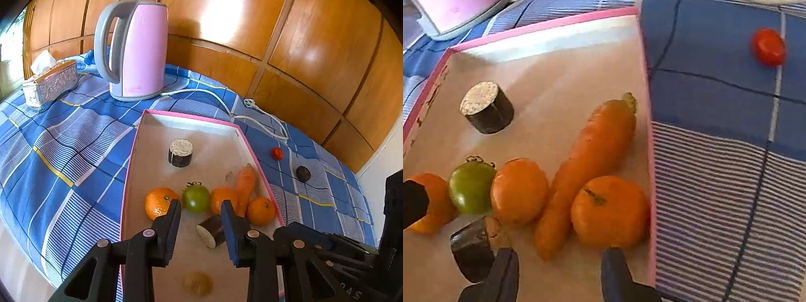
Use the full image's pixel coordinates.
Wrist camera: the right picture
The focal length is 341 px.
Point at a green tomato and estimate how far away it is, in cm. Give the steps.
Location: (471, 187)
Edge pixels: (467, 215), (474, 156)
Size in the image = √((474 - 467)² + (215 - 156)²) = 59 px
Actual size ≈ 3.6 cm
Depth = focal length × actual size / size in the image = 341 × 3.6 / 59 = 20.8 cm
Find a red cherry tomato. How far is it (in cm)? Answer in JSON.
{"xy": [768, 46], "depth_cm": 20.2}
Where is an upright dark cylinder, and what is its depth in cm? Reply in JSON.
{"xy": [487, 110], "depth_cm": 23.8}
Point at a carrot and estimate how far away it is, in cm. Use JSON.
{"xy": [589, 157], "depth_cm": 18.4}
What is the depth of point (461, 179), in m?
0.20
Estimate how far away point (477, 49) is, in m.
0.31
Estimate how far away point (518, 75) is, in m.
0.29
